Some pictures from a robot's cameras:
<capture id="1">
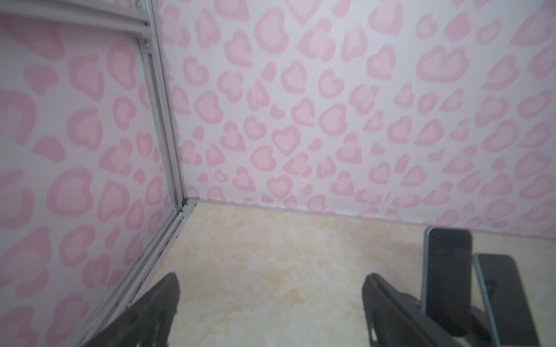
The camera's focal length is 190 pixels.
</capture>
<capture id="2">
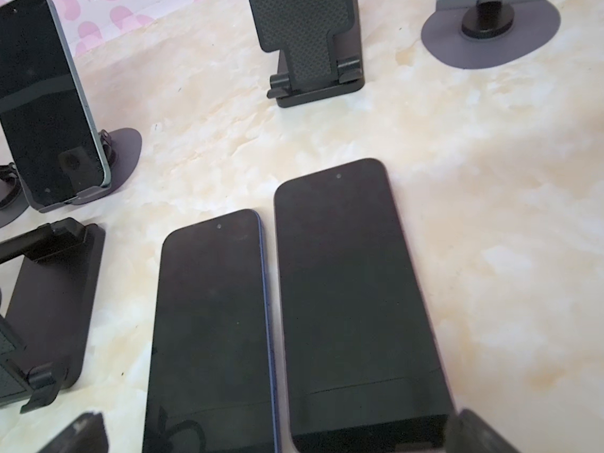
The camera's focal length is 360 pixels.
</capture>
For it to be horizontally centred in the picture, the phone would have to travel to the right.
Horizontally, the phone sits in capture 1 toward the right.
